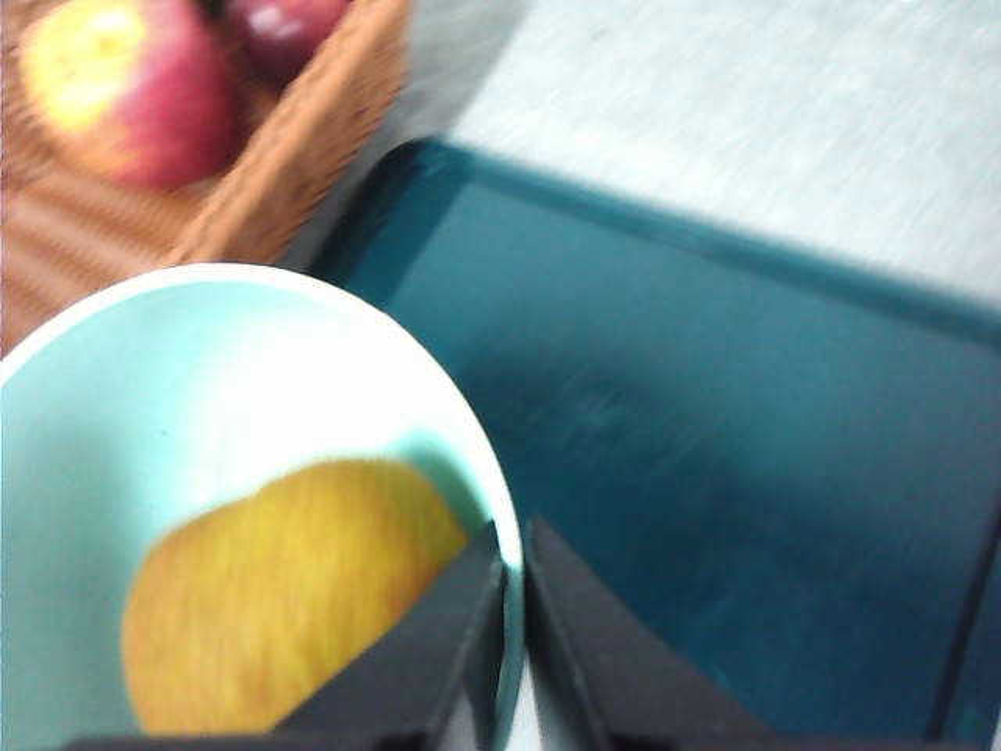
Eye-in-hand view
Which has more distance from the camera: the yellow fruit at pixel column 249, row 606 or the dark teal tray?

The dark teal tray

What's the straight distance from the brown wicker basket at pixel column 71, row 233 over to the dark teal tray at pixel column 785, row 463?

0.314 metres

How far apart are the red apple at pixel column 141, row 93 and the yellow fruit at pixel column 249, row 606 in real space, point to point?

0.220 metres

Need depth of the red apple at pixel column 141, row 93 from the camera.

0.260 metres

